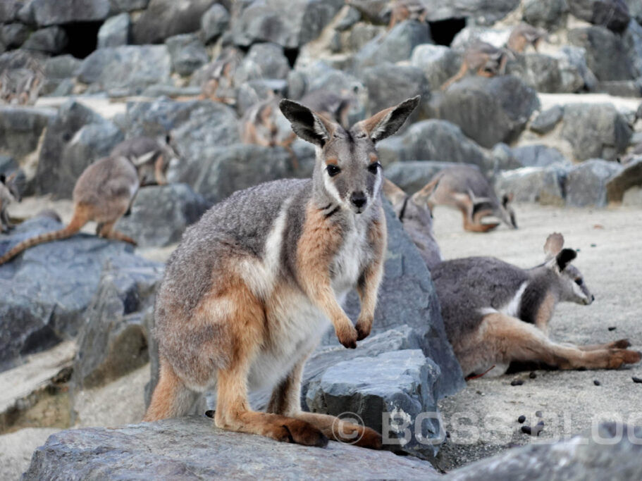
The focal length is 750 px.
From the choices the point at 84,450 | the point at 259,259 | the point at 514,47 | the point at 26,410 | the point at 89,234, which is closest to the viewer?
the point at 84,450

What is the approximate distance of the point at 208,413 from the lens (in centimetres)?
363

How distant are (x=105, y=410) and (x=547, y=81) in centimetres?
1662

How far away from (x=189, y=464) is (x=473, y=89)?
16.1m

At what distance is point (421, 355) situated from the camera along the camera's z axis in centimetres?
414

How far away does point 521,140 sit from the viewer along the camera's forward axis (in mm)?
17529

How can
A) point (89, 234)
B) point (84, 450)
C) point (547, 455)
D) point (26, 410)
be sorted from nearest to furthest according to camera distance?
point (547, 455), point (84, 450), point (26, 410), point (89, 234)

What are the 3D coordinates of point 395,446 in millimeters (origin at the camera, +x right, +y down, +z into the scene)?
(356, 984, 3584)

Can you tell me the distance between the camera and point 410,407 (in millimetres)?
3611

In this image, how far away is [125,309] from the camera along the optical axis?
24.2 ft

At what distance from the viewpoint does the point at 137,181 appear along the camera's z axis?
35.2 ft

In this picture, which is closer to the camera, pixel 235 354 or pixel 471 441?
pixel 235 354

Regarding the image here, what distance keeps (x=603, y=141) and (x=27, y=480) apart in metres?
15.5

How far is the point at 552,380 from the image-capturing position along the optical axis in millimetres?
4663

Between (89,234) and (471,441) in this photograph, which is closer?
(471,441)

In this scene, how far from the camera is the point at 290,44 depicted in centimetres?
2495

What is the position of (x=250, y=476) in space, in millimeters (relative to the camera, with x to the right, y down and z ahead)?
(-254, 851, 2711)

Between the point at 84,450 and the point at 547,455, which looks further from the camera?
the point at 84,450

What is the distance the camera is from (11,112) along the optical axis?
1789cm

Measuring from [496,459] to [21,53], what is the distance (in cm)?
2965

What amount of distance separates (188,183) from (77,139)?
3262 mm

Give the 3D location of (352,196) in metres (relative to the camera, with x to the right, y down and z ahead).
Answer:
(0.14, -0.19, 3.28)

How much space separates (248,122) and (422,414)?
38.6 ft
